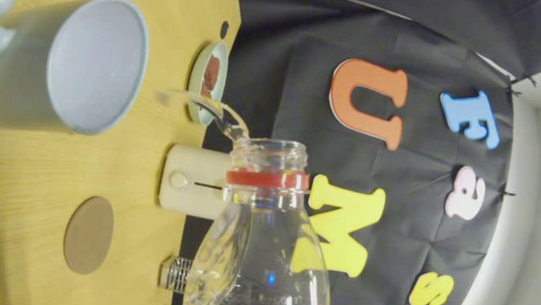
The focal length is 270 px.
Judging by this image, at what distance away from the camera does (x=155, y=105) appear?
14.85 inches

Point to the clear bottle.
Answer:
(254, 282)

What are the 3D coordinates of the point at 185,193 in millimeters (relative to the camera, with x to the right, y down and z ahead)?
(-140, 75, 430)

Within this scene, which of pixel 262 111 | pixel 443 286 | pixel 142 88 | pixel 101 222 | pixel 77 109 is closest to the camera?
pixel 77 109

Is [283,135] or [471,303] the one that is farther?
[471,303]

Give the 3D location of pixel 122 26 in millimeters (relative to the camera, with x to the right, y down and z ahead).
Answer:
(-64, -70, 100)

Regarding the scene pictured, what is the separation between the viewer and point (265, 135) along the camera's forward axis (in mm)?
802

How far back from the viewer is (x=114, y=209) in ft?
1.01

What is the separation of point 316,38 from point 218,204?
712 mm

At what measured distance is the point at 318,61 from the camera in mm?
839

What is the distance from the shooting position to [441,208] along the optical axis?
915 mm

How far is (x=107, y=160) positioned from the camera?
0.912 feet

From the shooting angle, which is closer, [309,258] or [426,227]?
[309,258]

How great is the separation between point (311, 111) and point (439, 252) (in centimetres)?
83.6

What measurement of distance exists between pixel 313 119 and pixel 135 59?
0.74m

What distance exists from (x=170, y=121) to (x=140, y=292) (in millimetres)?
375

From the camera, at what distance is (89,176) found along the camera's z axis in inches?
9.67

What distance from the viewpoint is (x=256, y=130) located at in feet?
2.62
